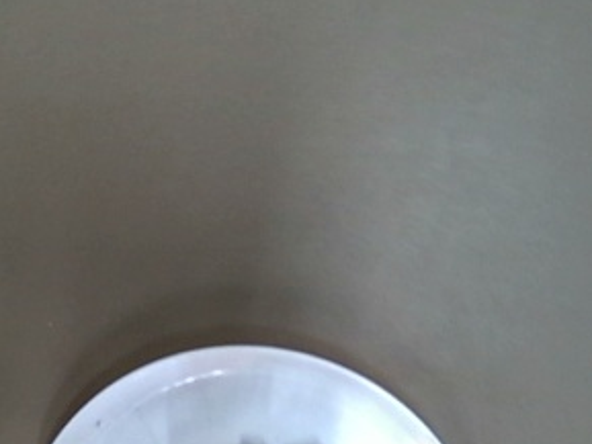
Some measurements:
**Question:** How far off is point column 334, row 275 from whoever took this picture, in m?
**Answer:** about 0.312 m

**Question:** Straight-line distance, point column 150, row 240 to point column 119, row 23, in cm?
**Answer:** about 8.4 cm

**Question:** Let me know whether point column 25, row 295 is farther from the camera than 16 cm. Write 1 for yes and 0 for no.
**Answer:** 1

